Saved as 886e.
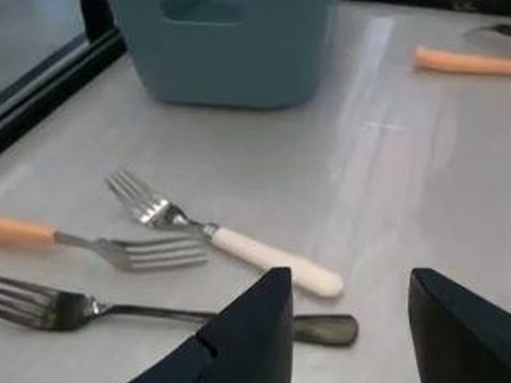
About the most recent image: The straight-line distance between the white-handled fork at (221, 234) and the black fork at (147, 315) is 0.068 metres.
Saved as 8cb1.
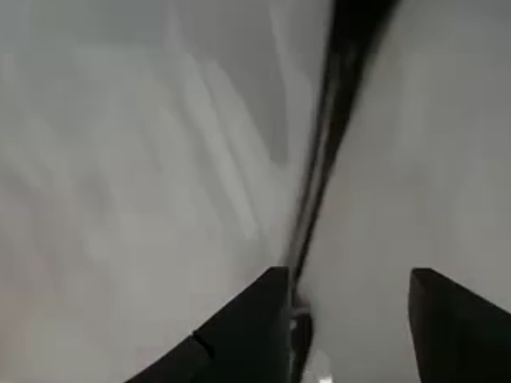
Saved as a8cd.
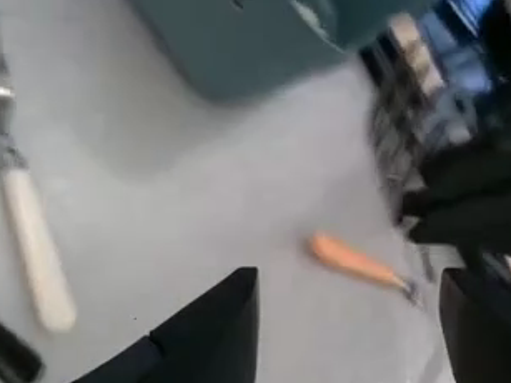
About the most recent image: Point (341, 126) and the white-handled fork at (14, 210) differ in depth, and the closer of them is the white-handled fork at (14, 210).
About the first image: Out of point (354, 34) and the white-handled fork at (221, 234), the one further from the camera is point (354, 34).
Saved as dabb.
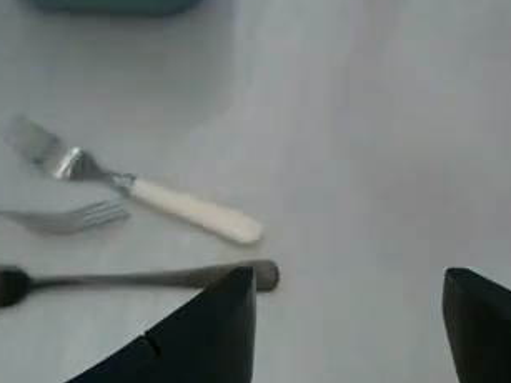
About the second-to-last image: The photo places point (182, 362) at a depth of 0.068 metres.
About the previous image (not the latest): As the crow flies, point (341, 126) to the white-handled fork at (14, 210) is 0.333 metres.
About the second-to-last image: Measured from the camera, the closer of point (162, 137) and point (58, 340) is point (58, 340).
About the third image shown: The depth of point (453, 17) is 2.504 metres.
